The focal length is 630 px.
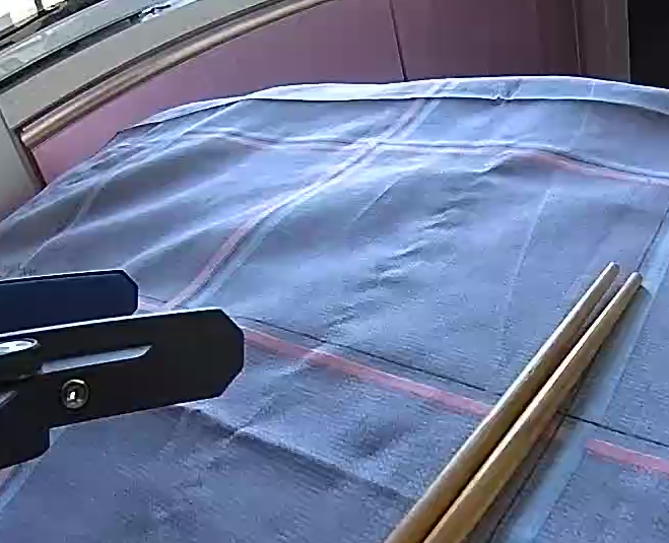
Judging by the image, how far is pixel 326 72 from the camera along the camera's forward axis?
3.286 feet

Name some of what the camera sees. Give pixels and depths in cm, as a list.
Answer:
- checked blue cloth (401, 238): 24.6 cm

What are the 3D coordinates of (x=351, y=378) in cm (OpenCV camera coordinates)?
(0.5, 3.2, 18.5)

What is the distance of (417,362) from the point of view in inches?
7.20

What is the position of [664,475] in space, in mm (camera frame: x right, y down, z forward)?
(78, 46, 127)

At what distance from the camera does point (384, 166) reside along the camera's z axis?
1.008ft

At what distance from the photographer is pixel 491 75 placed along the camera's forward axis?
148.9 centimetres

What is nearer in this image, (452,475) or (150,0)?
(452,475)

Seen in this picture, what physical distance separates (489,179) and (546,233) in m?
0.054

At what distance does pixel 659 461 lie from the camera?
0.131 metres

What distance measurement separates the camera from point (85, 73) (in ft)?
2.217

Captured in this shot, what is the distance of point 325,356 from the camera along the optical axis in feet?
0.646

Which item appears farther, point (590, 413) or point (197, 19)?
point (197, 19)

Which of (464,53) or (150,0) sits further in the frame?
(464,53)

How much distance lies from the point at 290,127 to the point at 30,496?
0.277 m

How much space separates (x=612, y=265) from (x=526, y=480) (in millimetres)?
90

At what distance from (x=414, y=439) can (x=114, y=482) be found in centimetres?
9.4

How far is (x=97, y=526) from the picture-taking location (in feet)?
0.537
